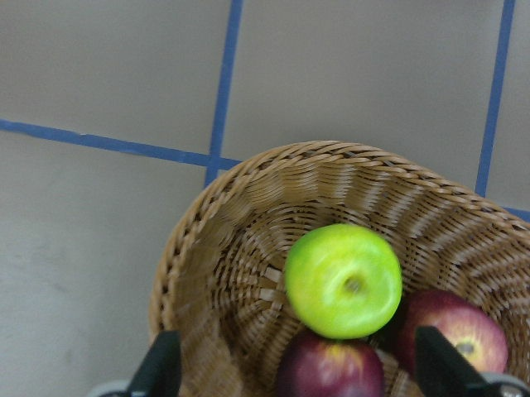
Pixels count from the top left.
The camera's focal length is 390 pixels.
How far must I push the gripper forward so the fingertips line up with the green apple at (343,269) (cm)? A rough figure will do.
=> ~9 cm
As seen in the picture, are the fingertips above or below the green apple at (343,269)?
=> Below
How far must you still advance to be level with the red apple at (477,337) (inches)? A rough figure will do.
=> ~4 in
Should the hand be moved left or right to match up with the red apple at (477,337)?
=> Right
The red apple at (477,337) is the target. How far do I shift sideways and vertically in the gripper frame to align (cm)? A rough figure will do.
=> Right 13 cm / down 5 cm
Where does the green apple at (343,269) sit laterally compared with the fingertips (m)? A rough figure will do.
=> Right 0.04 m
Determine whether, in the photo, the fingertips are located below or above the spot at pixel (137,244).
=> Below
